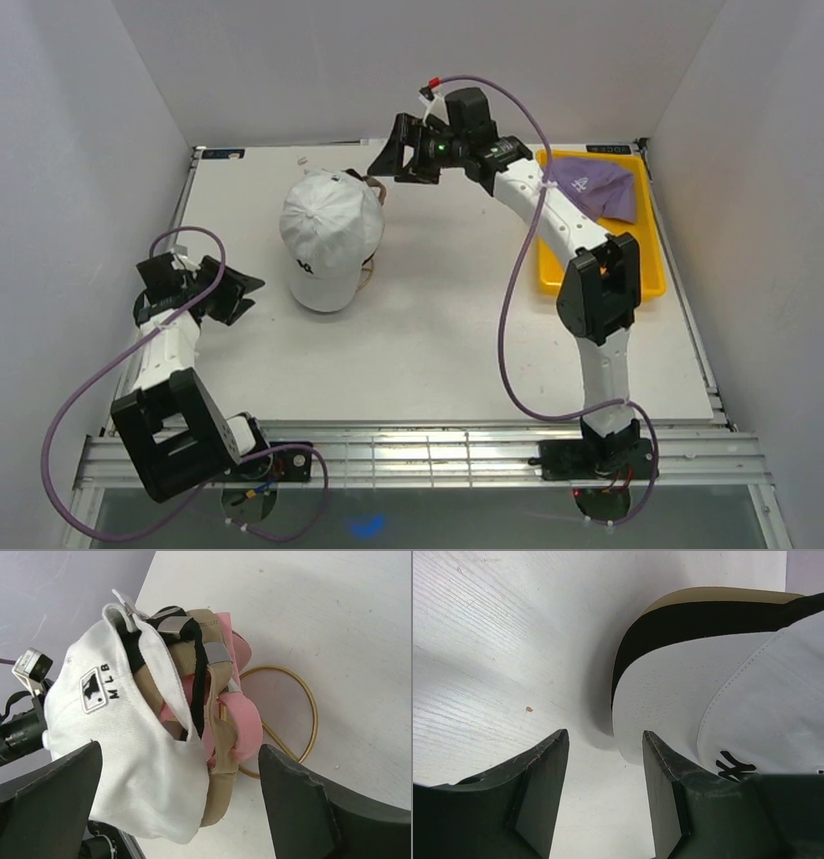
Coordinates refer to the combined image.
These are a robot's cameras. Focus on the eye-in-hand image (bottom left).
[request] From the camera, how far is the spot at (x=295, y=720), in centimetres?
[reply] The spot at (x=295, y=720) sits about 36.9 cm away.
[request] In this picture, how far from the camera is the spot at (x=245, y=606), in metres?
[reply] Depth: 0.431 m.
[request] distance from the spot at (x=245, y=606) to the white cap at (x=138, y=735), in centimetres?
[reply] That's roughly 30.5 cm.
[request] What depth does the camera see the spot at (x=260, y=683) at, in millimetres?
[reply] Looks like 405 mm.
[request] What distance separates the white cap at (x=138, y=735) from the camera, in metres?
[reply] 0.187 m.
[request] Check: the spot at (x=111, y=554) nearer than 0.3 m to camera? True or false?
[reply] False
